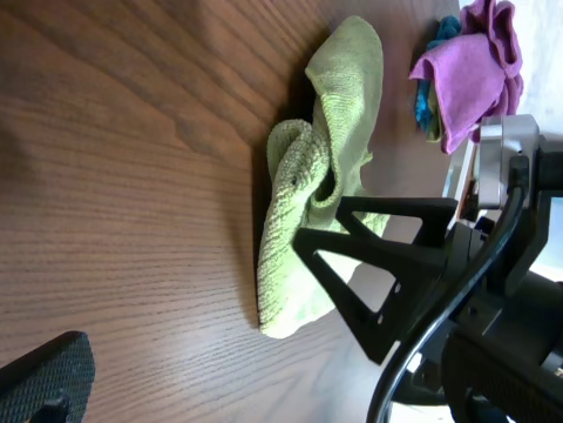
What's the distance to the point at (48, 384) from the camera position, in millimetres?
74 millimetres

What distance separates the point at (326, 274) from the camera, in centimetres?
21.5 centimetres

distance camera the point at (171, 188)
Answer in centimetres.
17.9 centimetres

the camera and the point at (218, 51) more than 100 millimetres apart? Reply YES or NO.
YES

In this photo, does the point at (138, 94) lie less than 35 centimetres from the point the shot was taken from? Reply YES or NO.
YES

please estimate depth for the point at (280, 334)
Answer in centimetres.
29.4 centimetres

